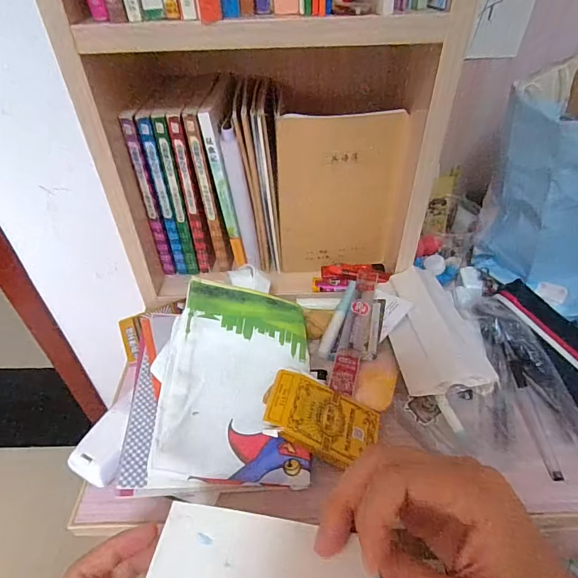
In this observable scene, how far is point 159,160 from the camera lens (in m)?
0.428

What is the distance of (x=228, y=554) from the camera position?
218 millimetres

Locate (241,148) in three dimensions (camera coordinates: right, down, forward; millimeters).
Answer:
(-51, -151, 428)

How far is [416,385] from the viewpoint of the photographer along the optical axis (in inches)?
14.56

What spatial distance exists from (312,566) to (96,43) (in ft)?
1.299

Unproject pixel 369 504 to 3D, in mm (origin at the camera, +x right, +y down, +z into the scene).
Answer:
(38, 102, 189)

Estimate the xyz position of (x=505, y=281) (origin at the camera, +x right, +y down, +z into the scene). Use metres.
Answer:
(0.264, -0.009, 0.486)

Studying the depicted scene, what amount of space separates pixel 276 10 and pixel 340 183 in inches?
7.21

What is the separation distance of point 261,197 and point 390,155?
0.152 meters

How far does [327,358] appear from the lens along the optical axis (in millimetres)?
421

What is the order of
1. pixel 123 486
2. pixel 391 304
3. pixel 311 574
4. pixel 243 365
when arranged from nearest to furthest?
pixel 311 574 < pixel 123 486 < pixel 243 365 < pixel 391 304

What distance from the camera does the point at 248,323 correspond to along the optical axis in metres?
0.407

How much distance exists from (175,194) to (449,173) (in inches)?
14.93

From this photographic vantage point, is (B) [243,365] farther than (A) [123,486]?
Yes

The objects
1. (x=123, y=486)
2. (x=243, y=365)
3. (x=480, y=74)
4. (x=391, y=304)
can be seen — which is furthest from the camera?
(x=480, y=74)

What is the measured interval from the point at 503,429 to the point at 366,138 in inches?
12.70

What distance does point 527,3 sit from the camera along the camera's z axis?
460mm

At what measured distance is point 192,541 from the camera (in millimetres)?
235

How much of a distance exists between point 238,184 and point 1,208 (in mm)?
430

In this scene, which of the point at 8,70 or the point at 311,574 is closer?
the point at 311,574

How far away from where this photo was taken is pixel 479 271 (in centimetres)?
51.3

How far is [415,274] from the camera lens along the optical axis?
46.9cm

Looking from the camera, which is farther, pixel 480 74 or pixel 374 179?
pixel 480 74
